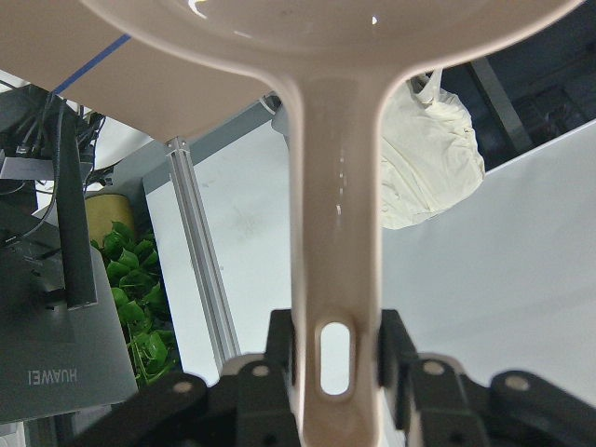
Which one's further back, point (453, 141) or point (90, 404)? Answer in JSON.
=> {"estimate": "point (453, 141)"}
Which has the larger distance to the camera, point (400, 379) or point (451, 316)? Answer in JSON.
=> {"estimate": "point (451, 316)"}
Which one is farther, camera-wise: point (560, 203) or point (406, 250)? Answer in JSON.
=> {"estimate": "point (406, 250)"}
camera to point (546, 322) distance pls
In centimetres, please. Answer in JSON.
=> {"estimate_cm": 146}
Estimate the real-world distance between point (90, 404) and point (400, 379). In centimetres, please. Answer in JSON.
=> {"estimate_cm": 65}
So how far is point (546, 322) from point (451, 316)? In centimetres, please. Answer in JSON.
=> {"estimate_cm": 31}
